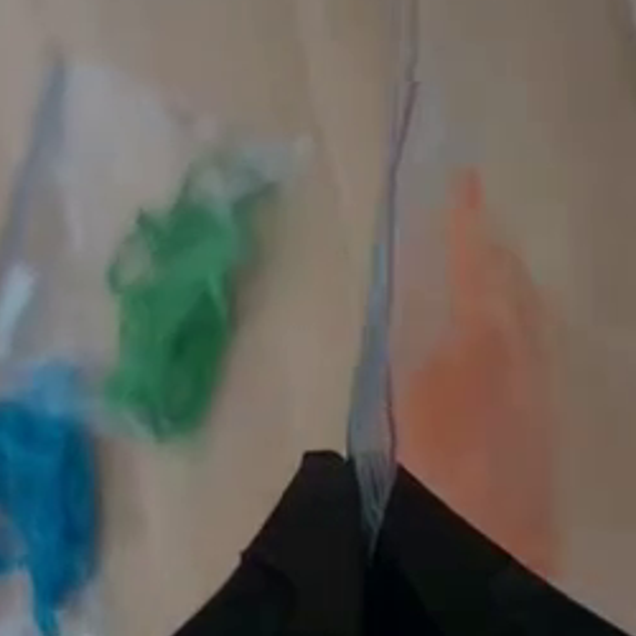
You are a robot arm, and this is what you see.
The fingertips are 22.2 cm off the work surface.
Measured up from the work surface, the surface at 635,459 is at 0.0 cm.
